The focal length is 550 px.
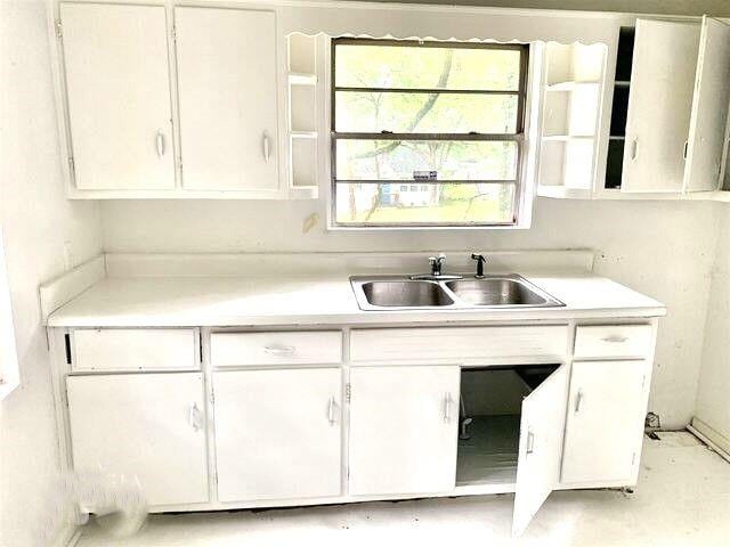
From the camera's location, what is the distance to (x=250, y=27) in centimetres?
214

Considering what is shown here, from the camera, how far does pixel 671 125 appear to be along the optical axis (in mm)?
2316

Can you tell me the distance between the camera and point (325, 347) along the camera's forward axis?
2070mm

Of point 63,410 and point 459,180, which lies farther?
point 459,180

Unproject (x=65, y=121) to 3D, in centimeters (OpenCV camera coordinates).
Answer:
(-116, -59, 212)

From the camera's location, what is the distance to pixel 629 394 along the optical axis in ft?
7.36

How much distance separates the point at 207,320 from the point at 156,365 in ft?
0.85

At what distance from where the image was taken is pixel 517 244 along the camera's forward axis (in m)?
2.75

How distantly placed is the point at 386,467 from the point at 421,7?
186cm

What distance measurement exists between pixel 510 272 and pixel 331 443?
1221mm

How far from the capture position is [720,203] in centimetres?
278

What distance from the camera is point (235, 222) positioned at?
2.58 metres

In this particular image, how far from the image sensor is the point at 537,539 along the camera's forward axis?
7.08ft

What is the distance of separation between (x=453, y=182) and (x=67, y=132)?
1.69 meters

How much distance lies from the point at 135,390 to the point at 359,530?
1.03 metres

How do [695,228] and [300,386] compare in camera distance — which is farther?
[695,228]

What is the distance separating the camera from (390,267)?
8.78 ft

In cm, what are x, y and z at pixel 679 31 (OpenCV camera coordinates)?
(128, -99, 224)

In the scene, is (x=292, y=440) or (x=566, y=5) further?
(x=566, y=5)

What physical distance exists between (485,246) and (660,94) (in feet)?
3.25

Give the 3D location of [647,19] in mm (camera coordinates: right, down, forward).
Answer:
(1156, -1039, 2252)
